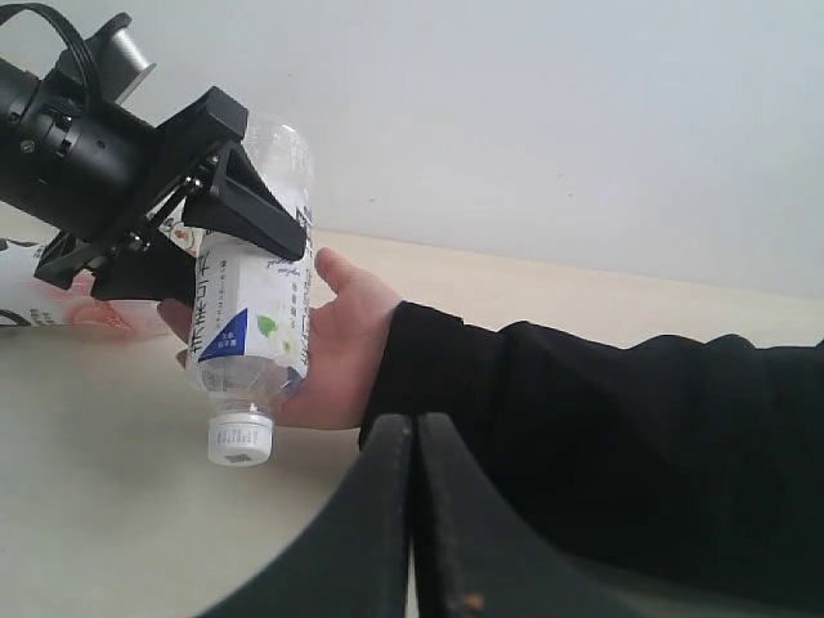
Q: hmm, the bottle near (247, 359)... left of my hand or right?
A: Left.
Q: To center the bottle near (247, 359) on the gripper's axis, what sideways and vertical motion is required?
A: Left by 0.070 m / down by 0.054 m.
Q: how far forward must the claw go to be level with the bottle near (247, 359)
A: 0.147 m.
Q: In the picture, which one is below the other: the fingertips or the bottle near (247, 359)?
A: The fingertips.
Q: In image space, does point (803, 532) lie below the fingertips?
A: Yes.
